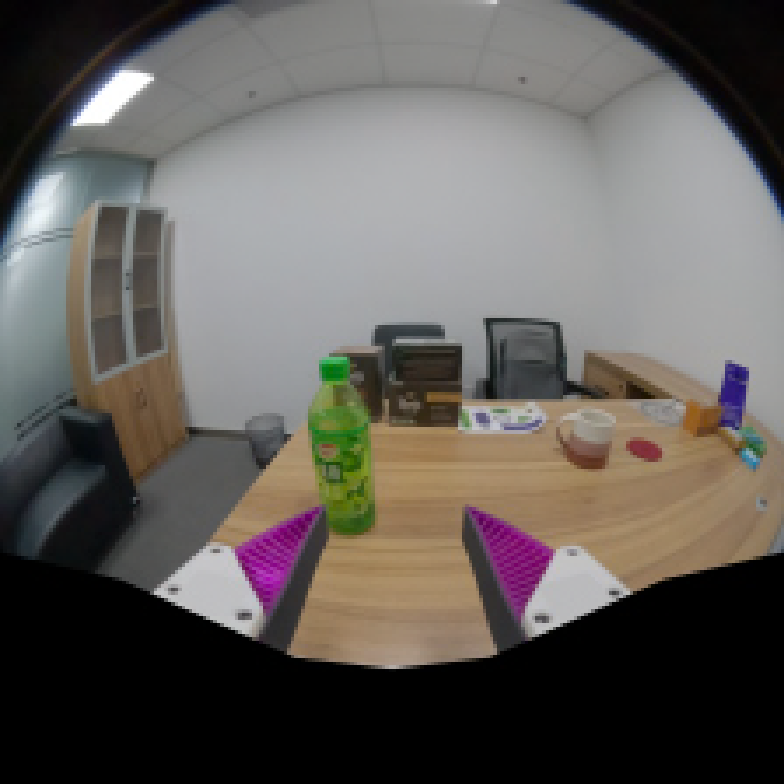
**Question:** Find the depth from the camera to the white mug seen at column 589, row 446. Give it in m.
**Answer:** 0.409m

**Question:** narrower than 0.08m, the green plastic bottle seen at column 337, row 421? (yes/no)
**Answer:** Yes

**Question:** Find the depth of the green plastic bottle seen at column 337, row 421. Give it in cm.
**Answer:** 28.4cm

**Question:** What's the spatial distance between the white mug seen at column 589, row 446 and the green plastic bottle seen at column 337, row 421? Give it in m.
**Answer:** 0.390m

